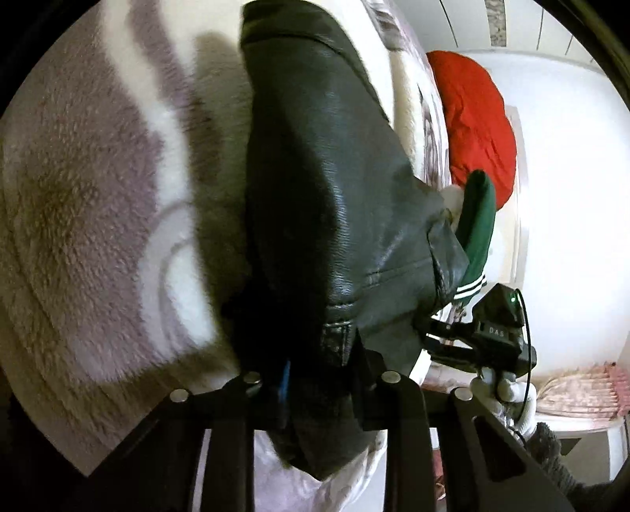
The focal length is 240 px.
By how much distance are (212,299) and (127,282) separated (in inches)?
1.61

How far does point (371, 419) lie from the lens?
2.82 inches

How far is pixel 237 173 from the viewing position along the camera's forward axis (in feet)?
0.34

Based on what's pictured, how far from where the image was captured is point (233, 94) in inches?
3.52

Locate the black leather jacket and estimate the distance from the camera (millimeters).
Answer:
[315,166], 74 millimeters

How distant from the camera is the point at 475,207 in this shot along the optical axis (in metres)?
0.43

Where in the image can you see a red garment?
[477,118]

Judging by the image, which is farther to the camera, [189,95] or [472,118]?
[472,118]

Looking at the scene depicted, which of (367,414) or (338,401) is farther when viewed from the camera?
(338,401)

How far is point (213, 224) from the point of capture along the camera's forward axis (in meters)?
0.10

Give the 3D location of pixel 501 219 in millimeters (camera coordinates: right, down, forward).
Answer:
(1143, -304, 1168)

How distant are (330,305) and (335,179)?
0.04 metres

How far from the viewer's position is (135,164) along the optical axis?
6.4cm

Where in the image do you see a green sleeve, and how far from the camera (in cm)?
[478,221], 43.2 cm

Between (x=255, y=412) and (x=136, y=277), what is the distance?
0.07 metres

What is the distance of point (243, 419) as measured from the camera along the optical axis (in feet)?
0.20

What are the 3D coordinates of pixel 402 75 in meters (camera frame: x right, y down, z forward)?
(0.108, -0.249, 0.223)

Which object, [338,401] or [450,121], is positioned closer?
[338,401]

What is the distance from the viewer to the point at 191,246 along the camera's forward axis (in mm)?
90

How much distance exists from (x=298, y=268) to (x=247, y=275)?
0.04 metres
